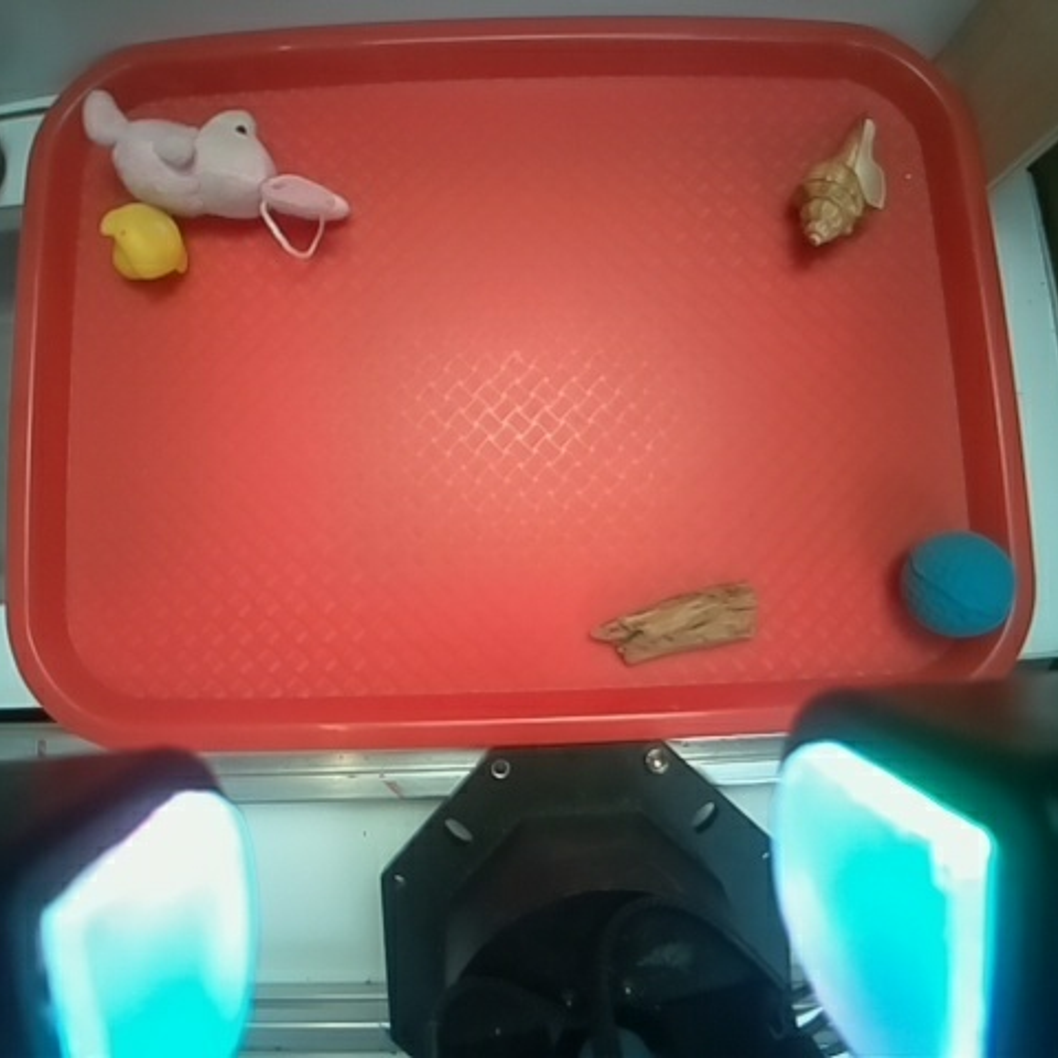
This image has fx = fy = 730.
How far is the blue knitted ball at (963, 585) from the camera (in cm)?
31.7
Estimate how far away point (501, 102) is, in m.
0.354
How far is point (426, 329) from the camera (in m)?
0.344
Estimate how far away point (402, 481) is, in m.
0.338
